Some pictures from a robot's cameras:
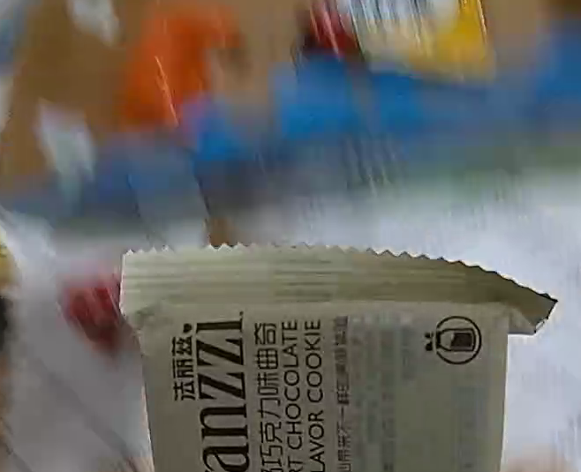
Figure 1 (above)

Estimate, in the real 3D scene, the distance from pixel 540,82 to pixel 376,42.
5.2 inches
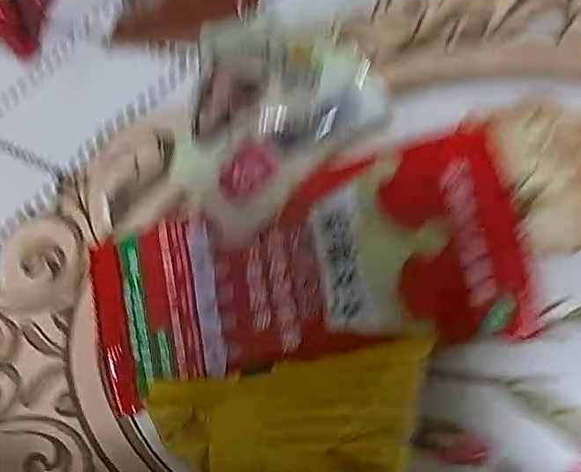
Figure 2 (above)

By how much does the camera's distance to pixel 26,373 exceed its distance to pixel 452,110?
1.6 inches
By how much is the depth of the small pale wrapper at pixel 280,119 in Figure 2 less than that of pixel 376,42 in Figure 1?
5.2 inches
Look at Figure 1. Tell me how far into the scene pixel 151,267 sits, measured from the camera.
3.7 inches
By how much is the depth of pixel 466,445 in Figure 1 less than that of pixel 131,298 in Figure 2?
3.9 inches
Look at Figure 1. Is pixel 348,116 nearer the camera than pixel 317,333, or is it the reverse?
pixel 317,333
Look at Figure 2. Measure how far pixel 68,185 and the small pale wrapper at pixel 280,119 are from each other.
3.4 inches
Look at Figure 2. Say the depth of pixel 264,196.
6.7 inches
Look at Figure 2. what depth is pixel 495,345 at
5.5 inches
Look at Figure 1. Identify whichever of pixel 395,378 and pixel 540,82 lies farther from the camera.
pixel 540,82
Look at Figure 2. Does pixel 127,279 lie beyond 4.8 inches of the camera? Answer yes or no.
yes
